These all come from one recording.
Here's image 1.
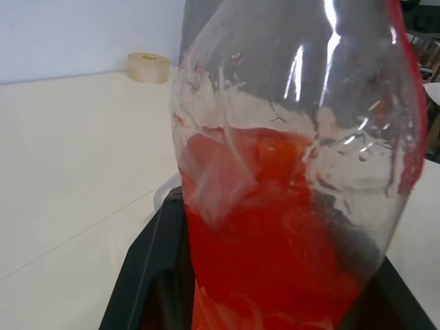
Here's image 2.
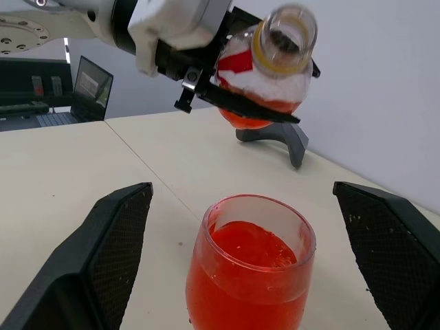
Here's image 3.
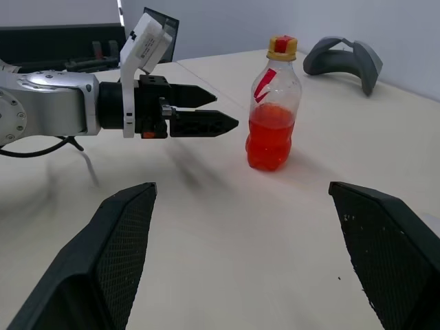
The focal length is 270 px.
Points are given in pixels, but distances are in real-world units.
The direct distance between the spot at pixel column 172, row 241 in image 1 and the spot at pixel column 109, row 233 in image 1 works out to 21.8 cm.
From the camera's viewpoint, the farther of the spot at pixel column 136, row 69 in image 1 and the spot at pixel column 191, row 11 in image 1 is the spot at pixel column 191, row 11 in image 1.
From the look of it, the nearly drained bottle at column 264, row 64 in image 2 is 15.0 cm from the camera.
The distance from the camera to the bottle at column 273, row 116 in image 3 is 31.0 cm.
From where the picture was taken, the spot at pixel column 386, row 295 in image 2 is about 7.1 cm away.
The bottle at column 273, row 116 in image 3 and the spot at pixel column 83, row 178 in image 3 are 24.4 cm apart.
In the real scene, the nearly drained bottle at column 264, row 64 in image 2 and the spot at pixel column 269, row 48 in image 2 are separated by 1.0 cm, point to point.
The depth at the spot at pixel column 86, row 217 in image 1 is 26.6 cm.
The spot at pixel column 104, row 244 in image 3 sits 6.2 cm from the camera.
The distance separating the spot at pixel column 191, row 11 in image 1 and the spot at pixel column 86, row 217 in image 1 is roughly 69.5 cm.
